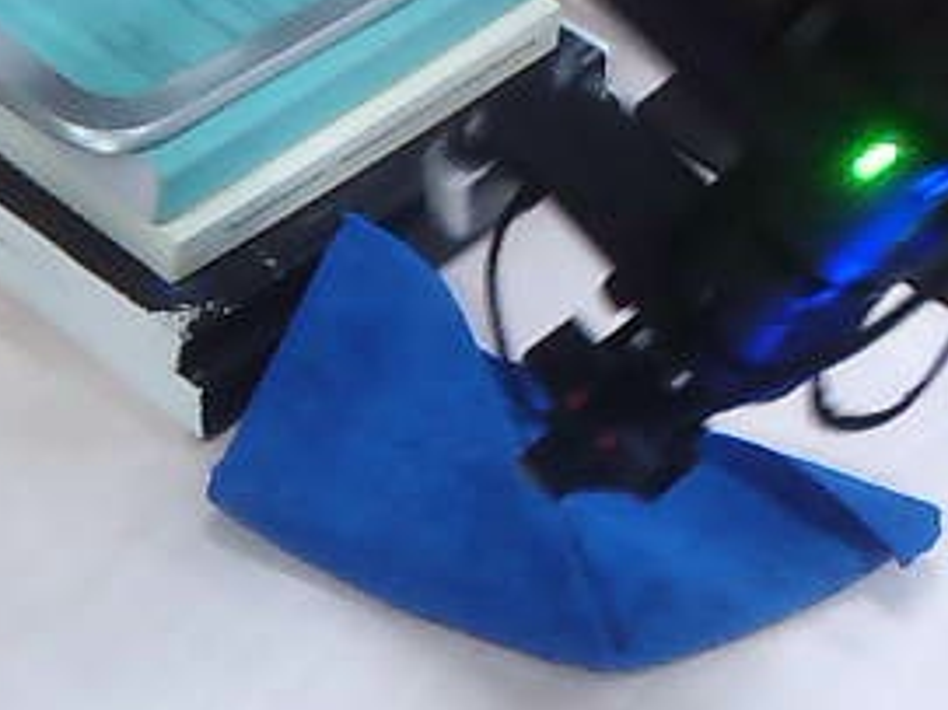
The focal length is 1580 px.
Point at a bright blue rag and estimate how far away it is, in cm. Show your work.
Position in the image: (372, 463)
Edge pixels: (273, 360), (784, 614)
Span in pixels = sqrt((784 - 273)^2 + (614 - 360)^2) = 571 px
True span: about 22.0 cm
Depth = focal length * true span / span in pixels = 1580 * 22.0 / 571 = 60.9 cm
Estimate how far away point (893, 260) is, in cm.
40.4
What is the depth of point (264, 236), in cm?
63.9
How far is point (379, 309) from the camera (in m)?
0.647
